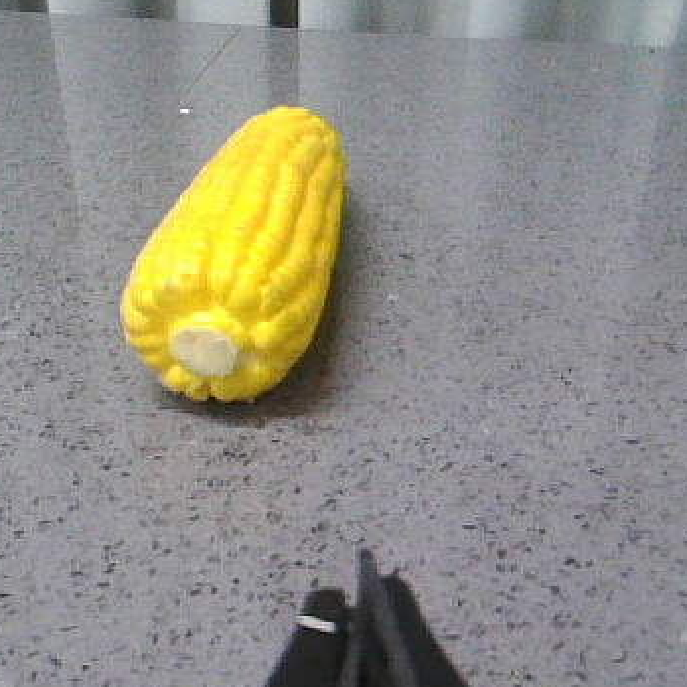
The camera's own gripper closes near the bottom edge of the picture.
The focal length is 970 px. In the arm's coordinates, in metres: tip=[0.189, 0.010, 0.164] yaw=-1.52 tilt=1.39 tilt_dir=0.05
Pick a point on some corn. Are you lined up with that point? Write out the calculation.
Corn: at (241, 247)
Going straight down, the gripper lands: below the image
Error right in the image ≈ -0.030 m
Error up in the image ≈ 0.146 m
Image right, in the arm's axes = (cos(yaw), sin(yaw)) = (cos(-1.52), sin(-1.52)) = (0.051, -0.999)
Image up, in the arm's axes = (-sin(yaw), cos(yaw)) = (0.999, 0.051)
Move = error right * image right + error up * image up = -0.030 * (0.051, -0.999) + 0.146 * (0.999, 0.051) = (0.144, 0.037) m
New position = tip + move = (0.189, 0.010) + (0.144, 0.037) = (0.333, 0.047) m
Distance to move = sqrt(0.144^2 + 0.037^2) = 0.149 m
Lined up (within 0.02 m)? 0.149 >= 0.02, so no
